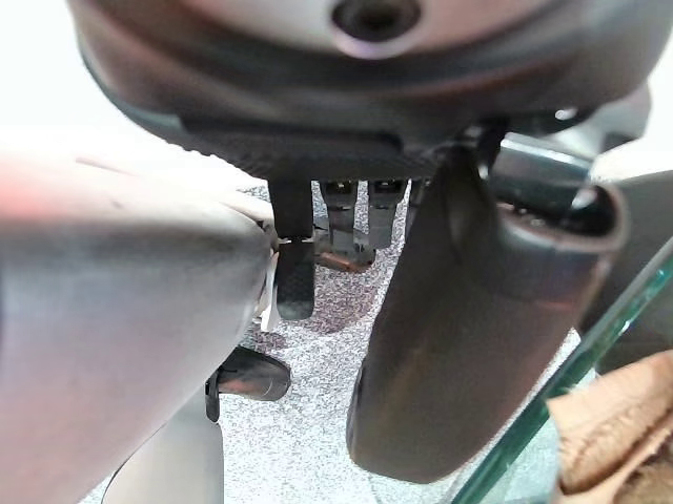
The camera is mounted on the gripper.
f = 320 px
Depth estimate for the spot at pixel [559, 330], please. approximately 6.0 centimetres
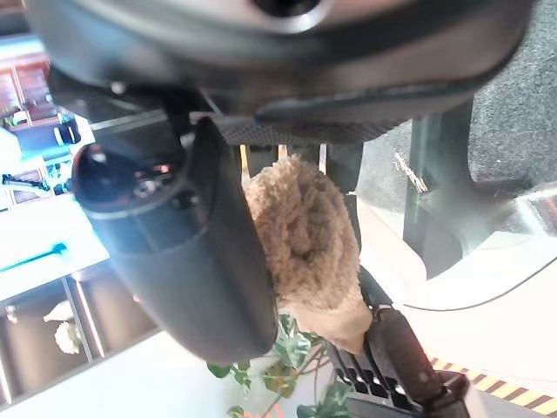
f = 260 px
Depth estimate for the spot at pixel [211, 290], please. approximately 7.3 centimetres
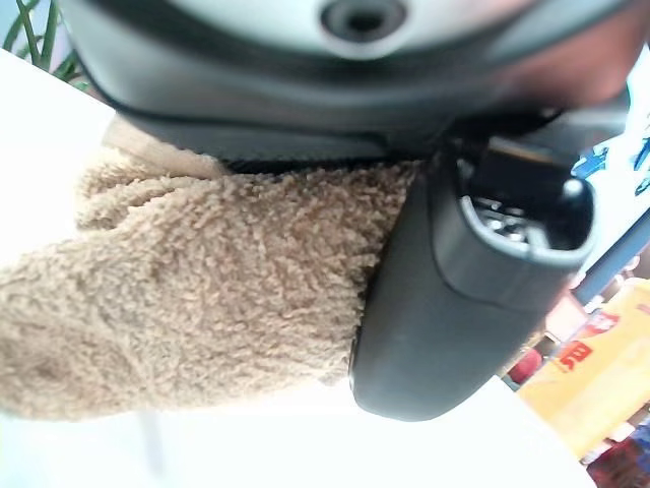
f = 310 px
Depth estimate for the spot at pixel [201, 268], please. approximately 8.0 centimetres
